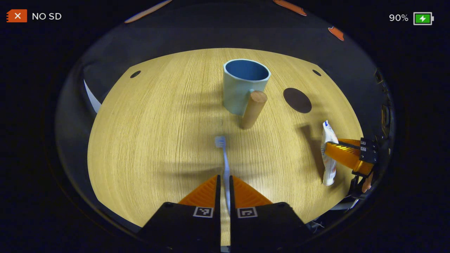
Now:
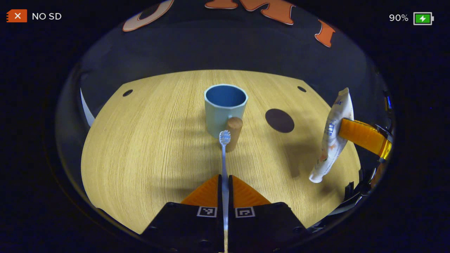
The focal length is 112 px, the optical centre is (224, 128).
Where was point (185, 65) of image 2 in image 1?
[196, 42]
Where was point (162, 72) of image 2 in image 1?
[171, 51]
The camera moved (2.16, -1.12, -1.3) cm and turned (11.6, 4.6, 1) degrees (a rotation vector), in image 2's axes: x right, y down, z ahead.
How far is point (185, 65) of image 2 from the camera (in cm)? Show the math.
In image 1: (196, 42)
Lens distortion: too large to triangulate
Estimated depth ~ 40.7 cm
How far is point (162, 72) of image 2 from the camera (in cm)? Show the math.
In image 1: (171, 51)
Lens distortion: too large to triangulate
Estimated depth ~ 41.2 cm
